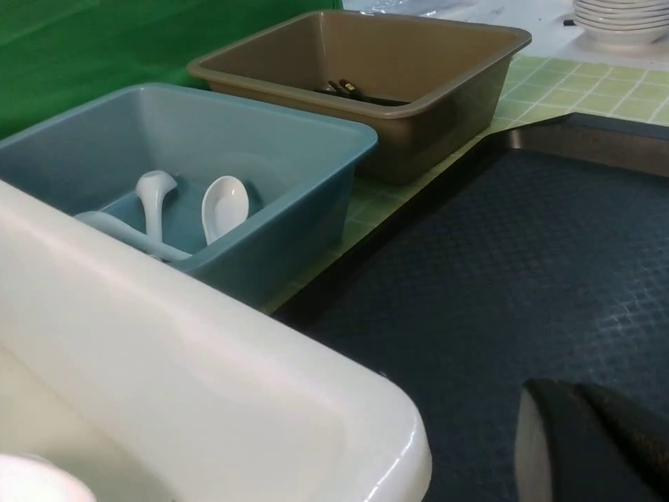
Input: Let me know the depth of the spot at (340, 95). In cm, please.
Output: 78.4
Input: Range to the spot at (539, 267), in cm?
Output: 46.1
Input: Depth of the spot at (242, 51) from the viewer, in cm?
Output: 71.0
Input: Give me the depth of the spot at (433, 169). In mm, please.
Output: 610
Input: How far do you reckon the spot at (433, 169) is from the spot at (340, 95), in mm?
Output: 226
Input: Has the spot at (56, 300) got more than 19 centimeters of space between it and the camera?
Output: Yes.
